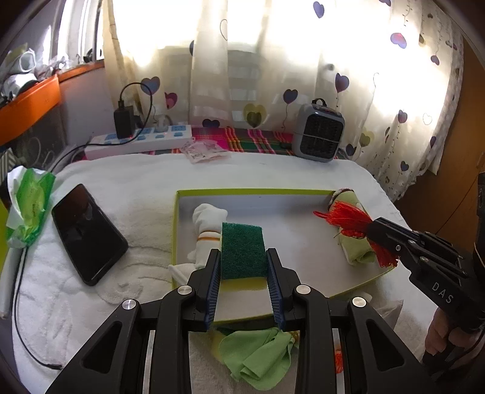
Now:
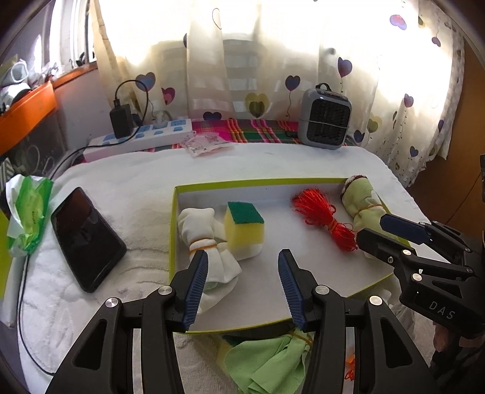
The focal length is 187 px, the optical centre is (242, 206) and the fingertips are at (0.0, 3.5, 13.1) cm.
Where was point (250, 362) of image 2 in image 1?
[242, 350]
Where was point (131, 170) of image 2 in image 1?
[132, 171]
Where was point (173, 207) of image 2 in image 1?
[174, 210]
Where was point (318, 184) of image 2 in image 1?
[308, 195]
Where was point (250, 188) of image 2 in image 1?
[245, 196]
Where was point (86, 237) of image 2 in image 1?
[80, 233]
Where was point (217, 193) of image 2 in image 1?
[216, 199]
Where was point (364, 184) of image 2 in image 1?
[350, 197]
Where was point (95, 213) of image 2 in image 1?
[94, 210]
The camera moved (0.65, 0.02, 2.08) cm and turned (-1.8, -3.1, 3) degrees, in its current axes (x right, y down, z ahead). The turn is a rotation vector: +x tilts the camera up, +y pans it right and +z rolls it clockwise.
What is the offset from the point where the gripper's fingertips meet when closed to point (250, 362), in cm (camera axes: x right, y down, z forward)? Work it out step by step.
Match in image 1: (242, 350)
Lens distortion: too large to triangulate
Estimated depth ≈ 9.2 cm
Right of the camera ≈ 0.6 cm
Down from the camera ≈ 10.5 cm
Offset = (right, down, depth) − fingertips = (0.6, 10.5, 9.2) − (0.0, 3.5, 13.1) = (0.6, 7.0, -3.9) cm
Between the fingers? no
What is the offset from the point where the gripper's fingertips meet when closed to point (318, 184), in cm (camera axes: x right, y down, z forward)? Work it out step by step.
Match in image 1: (308, 195)
Lens distortion: small
Without the rotation = (308, 195) rotated by (1.8, 3.1, -3) degrees = (319, 185)
Shift in x = 319 − 318 = 1 px, too small to triangulate
Estimated depth ≈ 23.5 cm
Right of the camera ≈ 10.3 cm
Down from the camera ≈ -2.9 cm
Offset = (right, down, depth) − fingertips = (10.3, -2.9, 23.5) − (0.0, 3.5, 13.1) = (10.3, -6.4, 10.4) cm
Between the fingers? no
